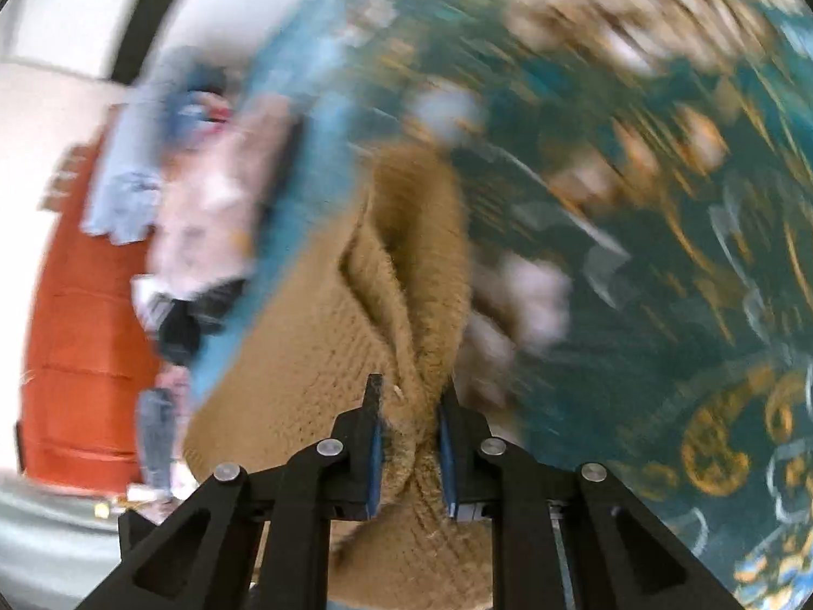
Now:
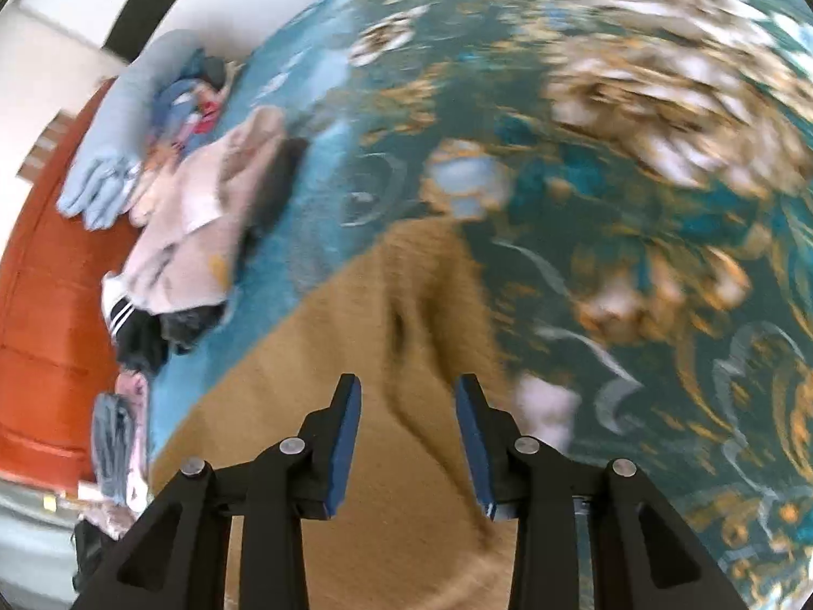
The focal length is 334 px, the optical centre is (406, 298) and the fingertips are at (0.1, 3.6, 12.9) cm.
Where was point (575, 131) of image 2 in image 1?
[540, 52]
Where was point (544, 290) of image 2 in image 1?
[526, 188]
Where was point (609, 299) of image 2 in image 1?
[588, 183]
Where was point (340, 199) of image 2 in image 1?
[341, 157]
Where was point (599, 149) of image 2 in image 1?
[564, 61]
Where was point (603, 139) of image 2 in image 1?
[566, 52]
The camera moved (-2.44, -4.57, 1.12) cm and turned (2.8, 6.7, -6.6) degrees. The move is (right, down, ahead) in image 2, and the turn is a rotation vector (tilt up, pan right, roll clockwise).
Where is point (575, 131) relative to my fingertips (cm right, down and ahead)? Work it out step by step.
In image 1: (540, 52)
Lens distortion: too large to triangulate
Estimated depth ≈ 19.7 cm
Right of the camera ≈ 12.2 cm
Down from the camera ≈ -12.0 cm
From the fingertips = (right, down, depth) - fingertips = (12.2, -12.0, 19.7) - (0.1, 3.6, 12.9) = (12.1, -15.6, 6.8) cm
Is that point where the fingertips would close? no
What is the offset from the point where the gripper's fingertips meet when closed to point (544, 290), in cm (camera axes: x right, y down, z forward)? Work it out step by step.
In image 1: (526, 188)
Lens distortion: too large to triangulate
Estimated depth ≈ 18.3 cm
Right of the camera ≈ 8.1 cm
Down from the camera ≈ -0.4 cm
From the fingertips = (right, down, depth) - fingertips = (8.1, -0.4, 18.3) - (0.1, 3.6, 12.9) = (8.0, -4.0, 5.4) cm
Is that point where the fingertips would close? no
